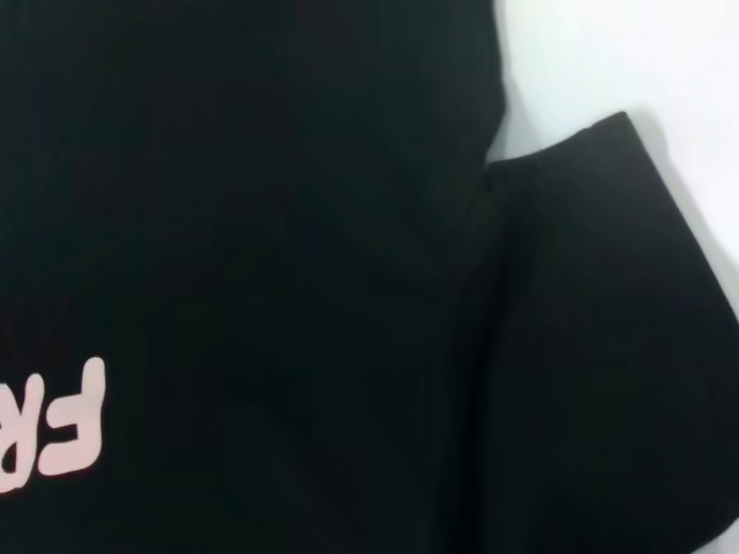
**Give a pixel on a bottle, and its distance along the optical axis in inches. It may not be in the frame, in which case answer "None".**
None

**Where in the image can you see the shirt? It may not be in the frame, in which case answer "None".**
<255, 231>

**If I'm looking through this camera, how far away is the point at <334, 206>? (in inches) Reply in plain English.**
It's about 10.6 inches away.

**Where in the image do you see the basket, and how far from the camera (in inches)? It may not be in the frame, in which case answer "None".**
None

